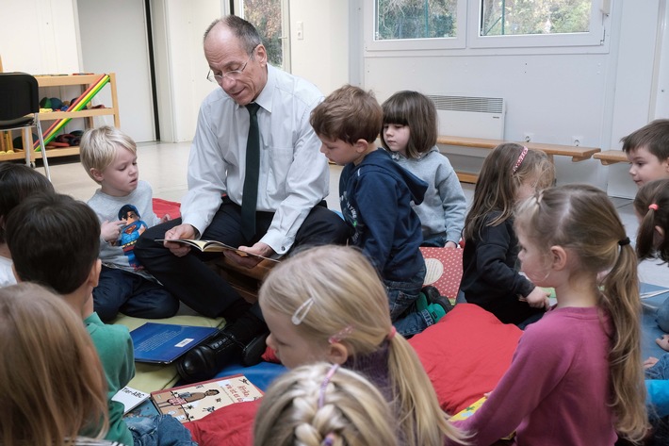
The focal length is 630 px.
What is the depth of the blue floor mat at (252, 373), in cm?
218.2
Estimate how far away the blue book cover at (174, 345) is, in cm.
227.0
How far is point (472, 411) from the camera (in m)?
1.720
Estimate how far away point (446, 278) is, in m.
2.766
